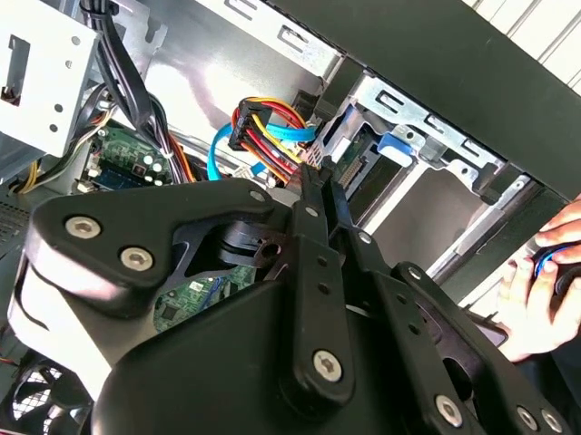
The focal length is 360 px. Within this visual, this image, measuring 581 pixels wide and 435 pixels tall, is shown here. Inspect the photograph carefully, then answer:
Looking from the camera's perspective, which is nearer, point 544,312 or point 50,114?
point 50,114

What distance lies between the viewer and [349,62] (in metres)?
0.140

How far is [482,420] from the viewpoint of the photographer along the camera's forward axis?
0.083 m

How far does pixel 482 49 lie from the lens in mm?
135

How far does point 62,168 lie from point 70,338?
0.303 meters

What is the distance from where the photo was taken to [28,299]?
2.85 inches

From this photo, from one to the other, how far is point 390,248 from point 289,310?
21.9 cm

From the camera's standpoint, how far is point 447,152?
6.89 inches

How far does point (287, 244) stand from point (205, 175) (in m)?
0.197

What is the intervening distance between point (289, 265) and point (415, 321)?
34 millimetres

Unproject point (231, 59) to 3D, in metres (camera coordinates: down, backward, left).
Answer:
(-0.128, -0.293, 0.048)

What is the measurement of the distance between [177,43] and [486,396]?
0.303 m

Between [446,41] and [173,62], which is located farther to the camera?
[173,62]

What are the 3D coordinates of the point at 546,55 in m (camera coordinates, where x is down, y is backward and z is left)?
(-0.136, -0.301, -0.217)

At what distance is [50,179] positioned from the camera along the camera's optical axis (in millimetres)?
317

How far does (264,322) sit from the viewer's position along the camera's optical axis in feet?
0.253

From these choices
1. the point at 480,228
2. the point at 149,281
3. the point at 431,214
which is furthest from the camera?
the point at 431,214

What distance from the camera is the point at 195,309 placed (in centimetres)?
41.6

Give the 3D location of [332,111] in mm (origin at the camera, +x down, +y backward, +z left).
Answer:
(-43, -149, -18)

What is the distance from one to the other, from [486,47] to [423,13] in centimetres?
2.8

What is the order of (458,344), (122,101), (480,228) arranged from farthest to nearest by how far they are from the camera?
(122,101), (480,228), (458,344)

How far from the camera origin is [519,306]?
404 mm

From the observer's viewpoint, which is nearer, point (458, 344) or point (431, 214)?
point (458, 344)
